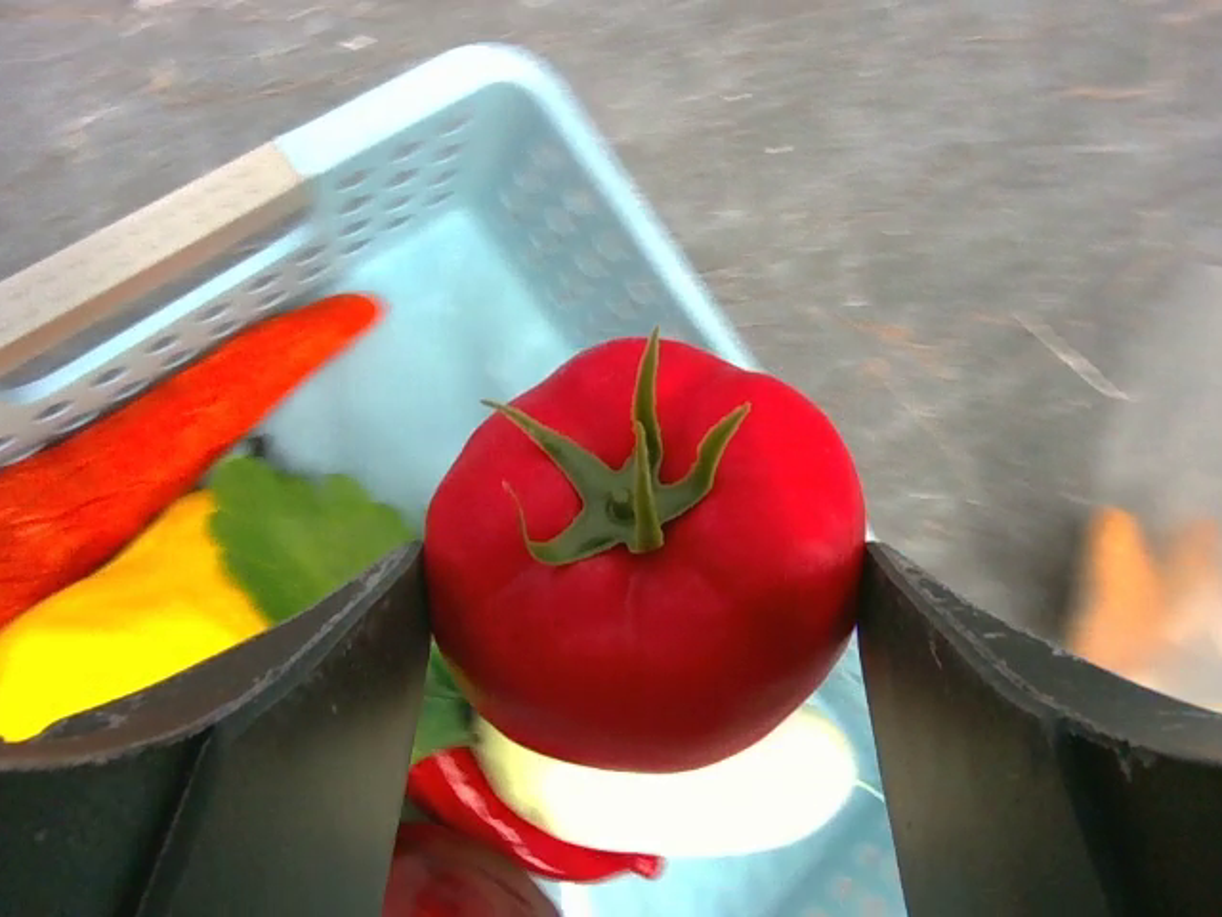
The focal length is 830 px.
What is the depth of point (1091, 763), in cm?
6.7
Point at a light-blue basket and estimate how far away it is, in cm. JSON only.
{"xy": [445, 199], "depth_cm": 25.9}
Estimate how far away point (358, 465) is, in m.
0.26
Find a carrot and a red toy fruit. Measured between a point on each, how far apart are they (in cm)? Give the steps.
Carrot: at (29, 533), depth ≈ 19.9 cm
Red toy fruit: at (648, 535), depth ≈ 12.3 cm
Offset across the image ≈ 15.2 cm
Depth offset = 19.9 - 12.3 = 7.6 cm
Total distance = √(offset across the image² + depth offset²) = √(15.2² + 7.6²) = 17.0 cm
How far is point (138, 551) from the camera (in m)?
0.21
